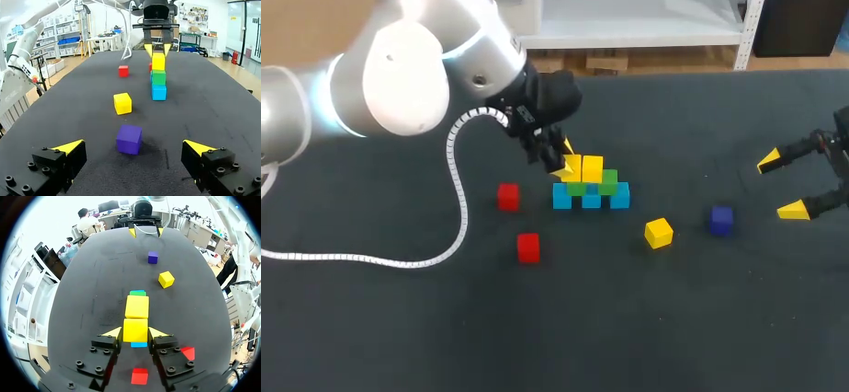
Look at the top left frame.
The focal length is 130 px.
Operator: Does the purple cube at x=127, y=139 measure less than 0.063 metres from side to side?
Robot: Yes.
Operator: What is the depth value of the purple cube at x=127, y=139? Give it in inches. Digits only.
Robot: 6.6
